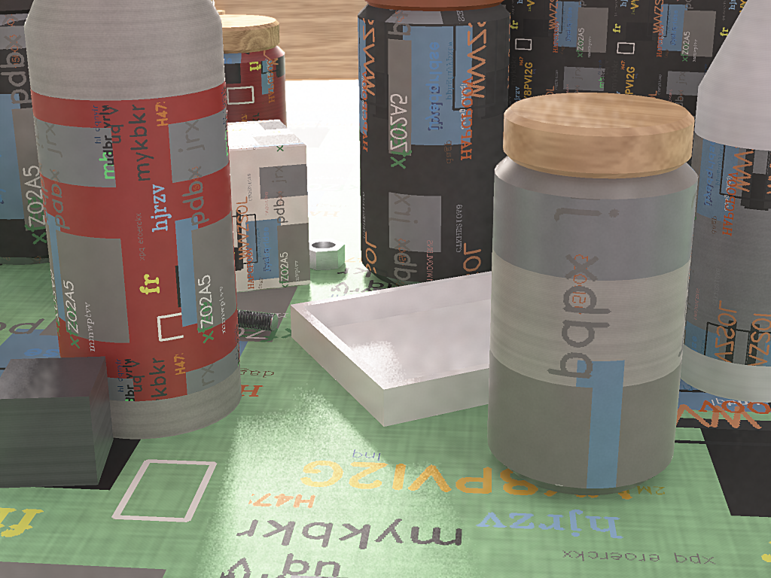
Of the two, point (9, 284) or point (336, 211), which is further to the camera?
point (336, 211)

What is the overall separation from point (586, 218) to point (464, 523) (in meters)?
0.10

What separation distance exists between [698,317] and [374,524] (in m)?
0.16

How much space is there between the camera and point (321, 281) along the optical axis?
22.75 inches

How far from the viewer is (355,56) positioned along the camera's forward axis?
7.267 ft

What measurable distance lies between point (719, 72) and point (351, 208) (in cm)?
30.6

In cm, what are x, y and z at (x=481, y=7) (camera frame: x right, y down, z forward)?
(4.3, -12.5, 52.4)

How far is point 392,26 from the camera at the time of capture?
0.52 meters

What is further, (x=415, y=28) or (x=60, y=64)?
(x=415, y=28)

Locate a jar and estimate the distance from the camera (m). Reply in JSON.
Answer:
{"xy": [589, 289], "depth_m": 0.352}

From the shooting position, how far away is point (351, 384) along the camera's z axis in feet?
1.49

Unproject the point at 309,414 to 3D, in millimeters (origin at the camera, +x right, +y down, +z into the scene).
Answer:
(-28, 47, 440)

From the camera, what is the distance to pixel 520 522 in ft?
1.21

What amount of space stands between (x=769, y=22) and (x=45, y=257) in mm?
369

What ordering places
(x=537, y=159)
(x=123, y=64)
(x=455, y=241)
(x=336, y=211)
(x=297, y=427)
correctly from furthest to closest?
(x=336, y=211)
(x=455, y=241)
(x=297, y=427)
(x=123, y=64)
(x=537, y=159)

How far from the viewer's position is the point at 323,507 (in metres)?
0.38

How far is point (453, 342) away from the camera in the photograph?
0.50 meters

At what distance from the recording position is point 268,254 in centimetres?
56.1
